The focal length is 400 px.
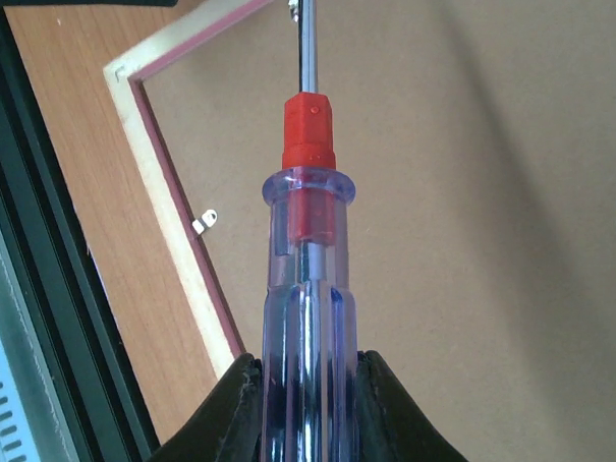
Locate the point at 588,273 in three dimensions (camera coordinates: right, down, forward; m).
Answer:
(0.139, 0.021, 0.198)

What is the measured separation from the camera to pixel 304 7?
0.115 metres

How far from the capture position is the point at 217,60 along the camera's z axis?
0.242m

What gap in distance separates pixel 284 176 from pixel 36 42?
0.301 metres

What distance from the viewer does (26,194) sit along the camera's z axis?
0.927 feet

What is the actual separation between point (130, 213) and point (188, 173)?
54 millimetres

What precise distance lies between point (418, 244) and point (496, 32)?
0.118 metres

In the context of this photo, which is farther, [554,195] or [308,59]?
[554,195]

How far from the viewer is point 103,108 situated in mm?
270

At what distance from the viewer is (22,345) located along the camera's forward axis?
11.06 inches

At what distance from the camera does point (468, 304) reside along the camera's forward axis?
210 mm

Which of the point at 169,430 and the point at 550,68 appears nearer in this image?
the point at 550,68

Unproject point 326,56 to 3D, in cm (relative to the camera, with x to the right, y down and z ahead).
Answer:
(1.0, -9.9, 22.7)

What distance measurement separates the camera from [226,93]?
0.241m

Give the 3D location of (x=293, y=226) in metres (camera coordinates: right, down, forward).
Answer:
(-0.003, -0.001, 0.090)

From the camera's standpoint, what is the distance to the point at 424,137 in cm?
21.5

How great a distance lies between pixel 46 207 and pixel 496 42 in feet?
1.001

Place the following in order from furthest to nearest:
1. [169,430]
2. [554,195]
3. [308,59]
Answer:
[169,430] > [554,195] > [308,59]

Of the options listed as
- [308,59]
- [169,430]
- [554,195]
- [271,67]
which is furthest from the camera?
[169,430]

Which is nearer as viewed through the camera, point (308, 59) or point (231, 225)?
point (308, 59)

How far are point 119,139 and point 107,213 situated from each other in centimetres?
5.0

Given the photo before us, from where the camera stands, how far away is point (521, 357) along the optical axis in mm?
204

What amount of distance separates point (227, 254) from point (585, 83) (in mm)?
210
